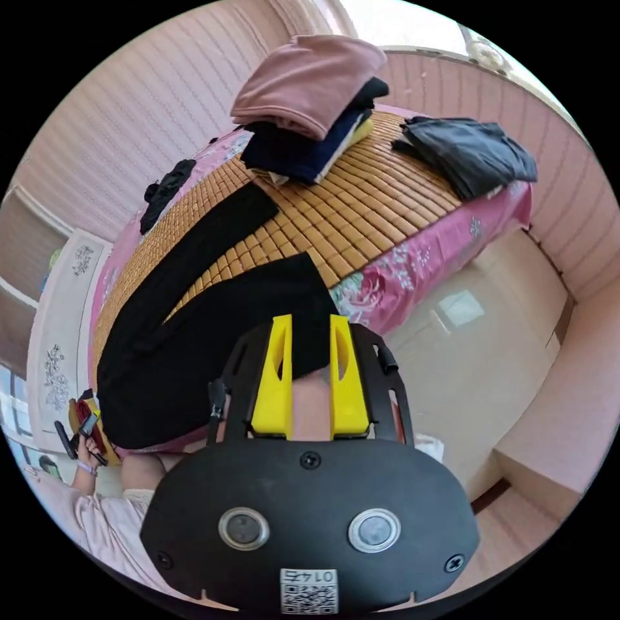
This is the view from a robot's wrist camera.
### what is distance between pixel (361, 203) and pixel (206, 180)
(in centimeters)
around 80.9 centimeters

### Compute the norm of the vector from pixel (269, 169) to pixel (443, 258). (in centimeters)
around 43.7 centimeters

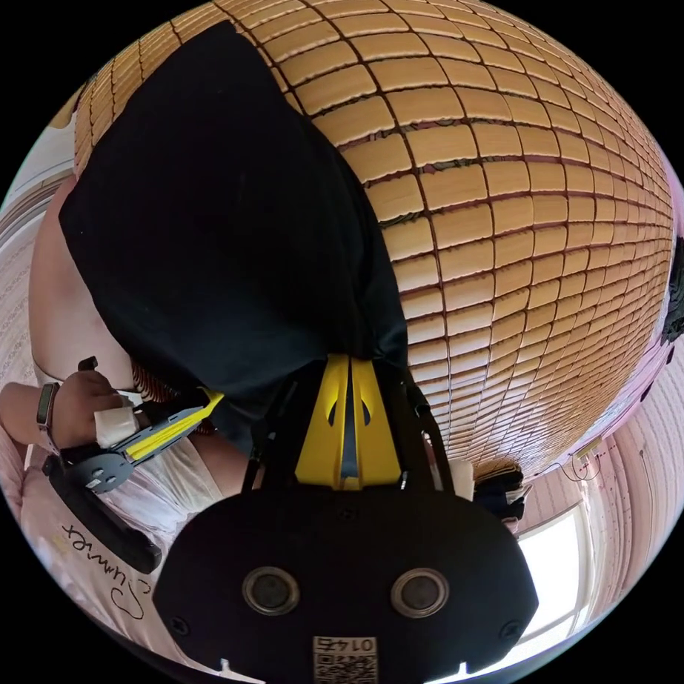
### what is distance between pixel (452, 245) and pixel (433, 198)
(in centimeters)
around 3.6 centimeters

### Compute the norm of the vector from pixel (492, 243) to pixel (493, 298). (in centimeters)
around 5.0 centimeters

